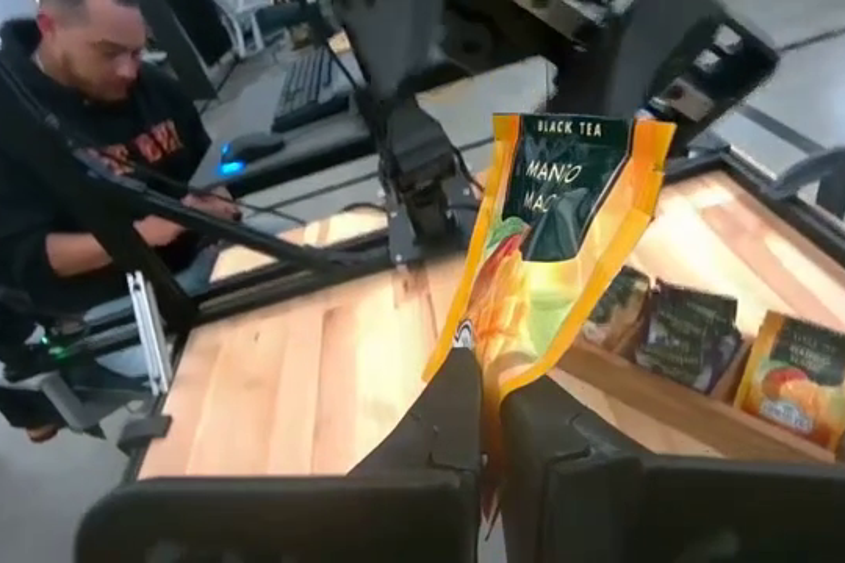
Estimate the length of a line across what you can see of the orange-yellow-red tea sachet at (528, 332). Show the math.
True span ≈ 7.2 cm
Endpoints: (490, 473), (587, 116)
Apparent span = √((587 - 490)² + (473 - 116)²) = 370 px
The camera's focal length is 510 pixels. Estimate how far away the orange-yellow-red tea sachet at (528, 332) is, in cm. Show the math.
Depth = focal length × true span / apparent span = 510 × 7.2 / 370 = 9.9 cm
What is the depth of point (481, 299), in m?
0.112
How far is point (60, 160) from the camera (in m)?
0.526
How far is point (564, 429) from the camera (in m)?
0.069
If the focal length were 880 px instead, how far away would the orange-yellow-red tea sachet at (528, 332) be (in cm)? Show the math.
Depth = focal length × true span / apparent span = 880 × 7.2 / 370 = 17.1 cm
